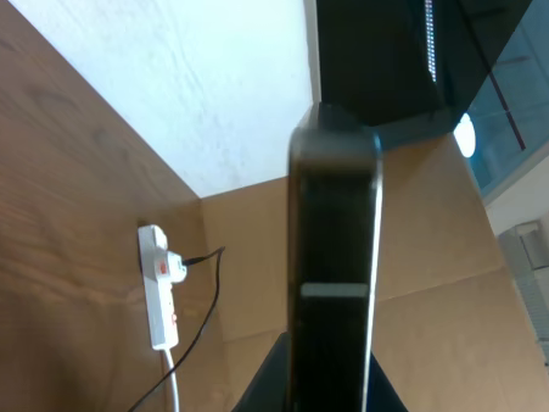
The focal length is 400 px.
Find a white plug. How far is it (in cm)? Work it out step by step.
Position in the image: (164, 272)
Opposite edges: (158, 226), (174, 345)
Span in the image = √((174 - 158)² + (345 - 226)²) = 120 px
Real span ≈ 20.2 cm
Distance = focal length × real span / span in the image = 400 × 20.2 / 120 = 67.3 cm
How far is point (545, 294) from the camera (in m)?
3.263
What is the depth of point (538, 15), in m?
2.340
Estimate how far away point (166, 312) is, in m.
0.650
